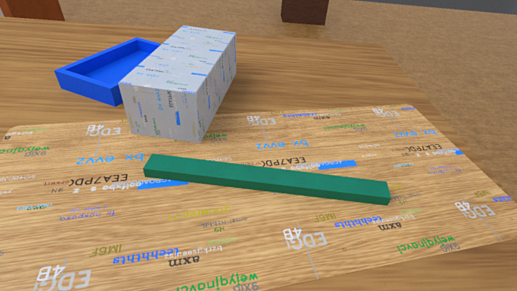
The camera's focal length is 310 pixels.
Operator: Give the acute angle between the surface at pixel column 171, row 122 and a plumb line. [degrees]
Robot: 0
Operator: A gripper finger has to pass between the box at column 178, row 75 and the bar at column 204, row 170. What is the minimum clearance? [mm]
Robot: 41
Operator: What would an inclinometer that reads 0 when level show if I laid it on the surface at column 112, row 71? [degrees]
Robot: 0
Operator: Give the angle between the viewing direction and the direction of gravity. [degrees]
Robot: 52
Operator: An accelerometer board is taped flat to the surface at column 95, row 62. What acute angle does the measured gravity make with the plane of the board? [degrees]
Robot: 0
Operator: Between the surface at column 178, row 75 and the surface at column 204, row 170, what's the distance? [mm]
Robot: 119
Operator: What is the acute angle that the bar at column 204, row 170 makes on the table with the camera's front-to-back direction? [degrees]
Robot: 85
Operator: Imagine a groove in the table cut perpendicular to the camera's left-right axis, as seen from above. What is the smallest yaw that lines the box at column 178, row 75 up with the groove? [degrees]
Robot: 7
